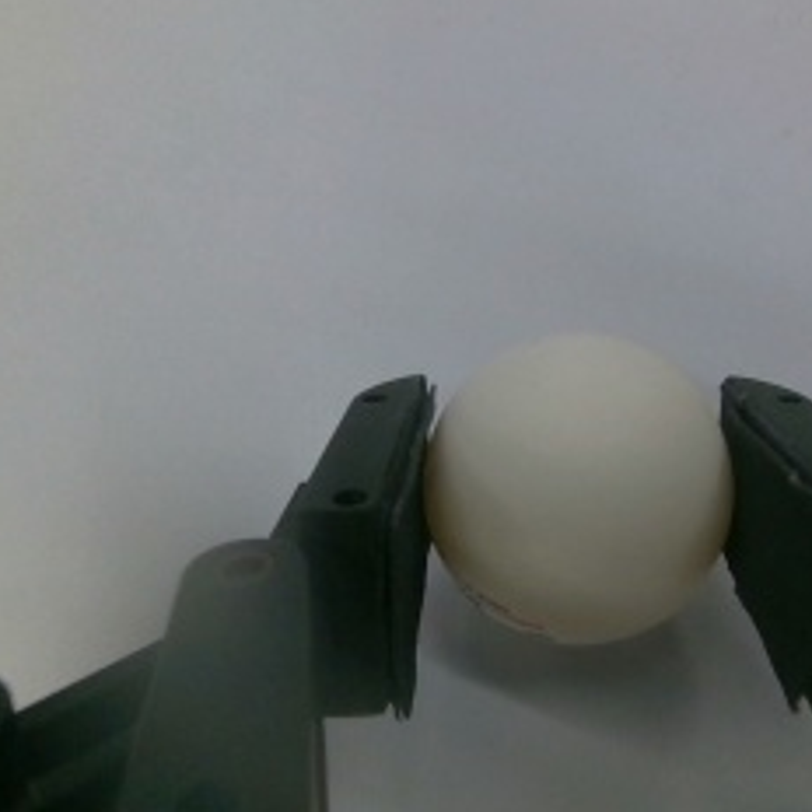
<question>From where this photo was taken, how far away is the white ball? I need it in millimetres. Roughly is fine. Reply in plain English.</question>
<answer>The white ball sits 75 mm from the camera.</answer>
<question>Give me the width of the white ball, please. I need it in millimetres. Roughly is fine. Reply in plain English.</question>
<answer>The white ball is roughly 33 mm across.</answer>
